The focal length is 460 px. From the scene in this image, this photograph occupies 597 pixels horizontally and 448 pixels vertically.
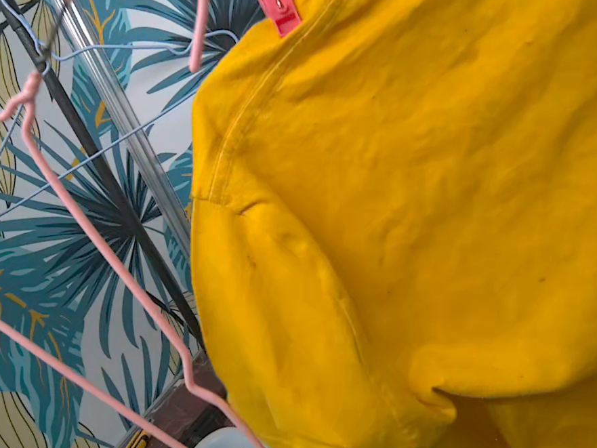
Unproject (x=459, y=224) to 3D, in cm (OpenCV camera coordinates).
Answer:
(7.7, 0.0, 22.8)

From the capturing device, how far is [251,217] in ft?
0.644

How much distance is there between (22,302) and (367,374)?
2.387 feet

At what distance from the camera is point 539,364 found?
0.247 meters

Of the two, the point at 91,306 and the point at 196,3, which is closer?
the point at 196,3

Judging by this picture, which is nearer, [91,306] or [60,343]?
[60,343]

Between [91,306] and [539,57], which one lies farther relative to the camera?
[91,306]

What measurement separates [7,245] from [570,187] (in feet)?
2.587

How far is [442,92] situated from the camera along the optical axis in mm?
210

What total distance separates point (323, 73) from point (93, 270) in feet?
2.520

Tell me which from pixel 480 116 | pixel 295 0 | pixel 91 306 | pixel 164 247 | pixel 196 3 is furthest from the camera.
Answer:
pixel 164 247

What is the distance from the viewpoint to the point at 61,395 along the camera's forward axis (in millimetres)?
764

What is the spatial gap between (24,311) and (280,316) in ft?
2.318

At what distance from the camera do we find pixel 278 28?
0.633ft

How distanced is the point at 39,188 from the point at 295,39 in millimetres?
743

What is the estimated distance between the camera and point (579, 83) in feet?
0.733

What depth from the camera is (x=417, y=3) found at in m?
0.194

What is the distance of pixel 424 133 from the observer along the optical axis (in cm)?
21.3

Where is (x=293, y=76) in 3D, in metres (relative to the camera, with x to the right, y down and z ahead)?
(-0.003, -0.059, 0.196)

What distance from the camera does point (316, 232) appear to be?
215mm

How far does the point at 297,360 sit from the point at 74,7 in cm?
89.8

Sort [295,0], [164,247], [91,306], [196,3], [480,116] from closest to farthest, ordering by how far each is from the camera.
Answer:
[295,0]
[480,116]
[196,3]
[91,306]
[164,247]

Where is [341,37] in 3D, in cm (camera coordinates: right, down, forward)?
(1.8, -7.4, 19.6)
